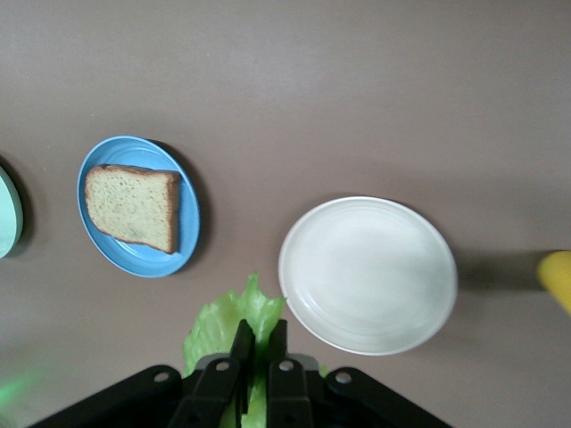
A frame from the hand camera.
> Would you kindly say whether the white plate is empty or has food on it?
The white plate is empty.
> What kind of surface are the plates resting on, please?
A plain, greyish-brown flat surface.
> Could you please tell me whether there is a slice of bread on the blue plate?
Yes, there is a slice of bread on the blue plate.
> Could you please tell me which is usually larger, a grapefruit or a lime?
A grapefruit is usually larger than a lime.
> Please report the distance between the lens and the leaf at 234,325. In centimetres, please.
Approximately 15.3 cm.
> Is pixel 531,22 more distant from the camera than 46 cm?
no
